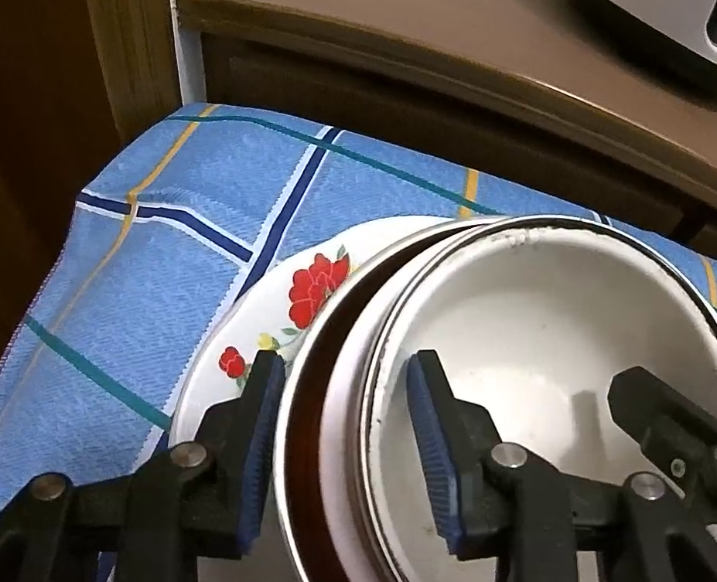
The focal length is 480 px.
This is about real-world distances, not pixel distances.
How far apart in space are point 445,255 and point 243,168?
0.483 feet

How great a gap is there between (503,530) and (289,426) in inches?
1.76

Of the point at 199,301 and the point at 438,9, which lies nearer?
the point at 199,301

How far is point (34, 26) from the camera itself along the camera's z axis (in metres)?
0.200

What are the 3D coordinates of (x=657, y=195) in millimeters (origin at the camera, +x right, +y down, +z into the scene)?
(193, -56, 258)

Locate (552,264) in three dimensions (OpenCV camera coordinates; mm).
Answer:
(51, -6, 119)

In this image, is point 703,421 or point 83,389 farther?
point 83,389

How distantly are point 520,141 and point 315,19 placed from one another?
142 millimetres

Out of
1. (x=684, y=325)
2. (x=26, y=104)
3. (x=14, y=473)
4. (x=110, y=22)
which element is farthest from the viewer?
(x=26, y=104)

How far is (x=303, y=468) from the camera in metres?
0.085

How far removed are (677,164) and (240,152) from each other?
25.1 cm

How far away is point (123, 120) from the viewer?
253 mm

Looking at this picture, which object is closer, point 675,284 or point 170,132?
point 675,284

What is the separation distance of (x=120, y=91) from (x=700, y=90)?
411 millimetres

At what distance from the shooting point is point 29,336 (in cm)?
18.9

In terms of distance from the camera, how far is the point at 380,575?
0.236 ft

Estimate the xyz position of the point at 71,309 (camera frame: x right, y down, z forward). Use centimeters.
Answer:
(-12.4, 1.1, 18.0)

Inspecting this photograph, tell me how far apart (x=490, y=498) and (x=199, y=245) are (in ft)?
0.525

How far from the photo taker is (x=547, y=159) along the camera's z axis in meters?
0.267

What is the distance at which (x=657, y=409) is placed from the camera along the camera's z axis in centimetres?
10.7

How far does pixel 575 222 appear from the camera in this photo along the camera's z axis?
0.377ft

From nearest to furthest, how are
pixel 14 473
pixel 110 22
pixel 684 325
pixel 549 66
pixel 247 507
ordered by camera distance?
1. pixel 247 507
2. pixel 684 325
3. pixel 14 473
4. pixel 110 22
5. pixel 549 66

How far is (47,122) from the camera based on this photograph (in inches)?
10.67
